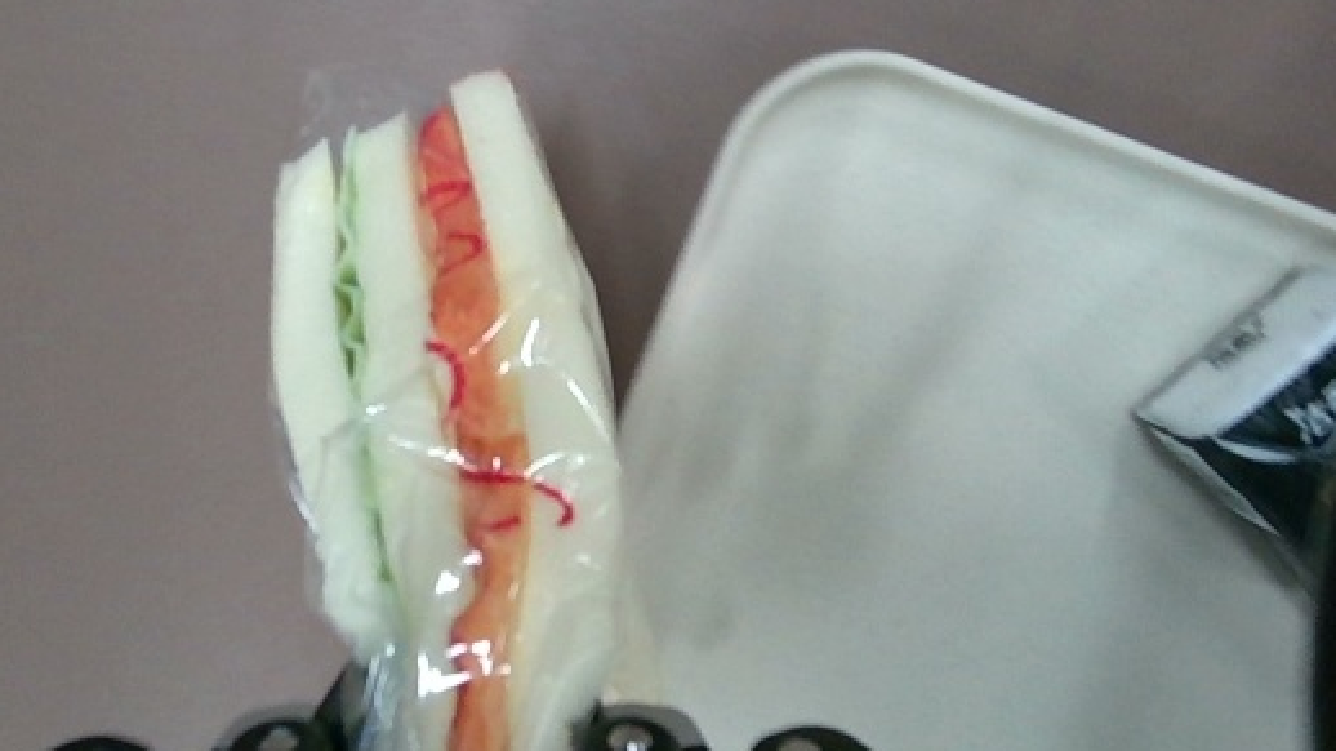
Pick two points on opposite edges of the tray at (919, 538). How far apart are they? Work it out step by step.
True span ≈ 18.5 cm
Opposite edges: (643, 357), (1306, 601)
Span in pixels = sqrt((1306 - 643)^2 + (601 - 357)^2) = 706 px
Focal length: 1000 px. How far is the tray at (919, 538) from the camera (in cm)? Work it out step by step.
Depth = focal length * true span / span in pixels = 1000 * 18.5 / 706 = 26.2 cm
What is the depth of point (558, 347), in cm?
14.8
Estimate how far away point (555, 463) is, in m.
0.137
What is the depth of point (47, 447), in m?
0.275
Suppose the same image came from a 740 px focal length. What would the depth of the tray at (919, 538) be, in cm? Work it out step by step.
Depth = focal length * true span / span in pixels = 740 * 18.5 / 706 = 19.4 cm
